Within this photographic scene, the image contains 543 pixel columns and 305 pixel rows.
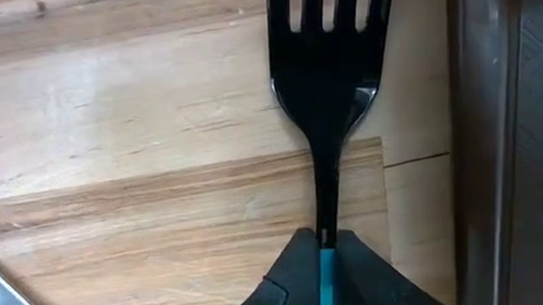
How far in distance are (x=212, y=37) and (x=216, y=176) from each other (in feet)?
0.106

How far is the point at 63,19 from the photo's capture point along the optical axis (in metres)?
0.091

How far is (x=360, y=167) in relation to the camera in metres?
0.095

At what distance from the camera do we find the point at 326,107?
86mm

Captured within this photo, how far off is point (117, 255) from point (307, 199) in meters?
0.053

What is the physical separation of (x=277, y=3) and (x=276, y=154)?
33 millimetres

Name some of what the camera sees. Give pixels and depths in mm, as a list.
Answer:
- fork [328,68]: 84 mm

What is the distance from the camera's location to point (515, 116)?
8.4 centimetres

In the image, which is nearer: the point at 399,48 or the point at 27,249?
the point at 399,48

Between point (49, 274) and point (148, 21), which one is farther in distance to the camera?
point (49, 274)

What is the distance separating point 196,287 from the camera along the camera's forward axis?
10.9 cm

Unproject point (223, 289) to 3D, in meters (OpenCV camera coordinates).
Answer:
(-0.013, 0.038, 0.108)

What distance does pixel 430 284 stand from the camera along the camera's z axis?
10.3 cm

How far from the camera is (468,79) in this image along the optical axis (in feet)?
0.279

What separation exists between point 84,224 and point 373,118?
7.8 centimetres

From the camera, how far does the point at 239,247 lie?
10.4 cm

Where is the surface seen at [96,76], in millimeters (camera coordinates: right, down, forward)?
(-40, -17, 94)
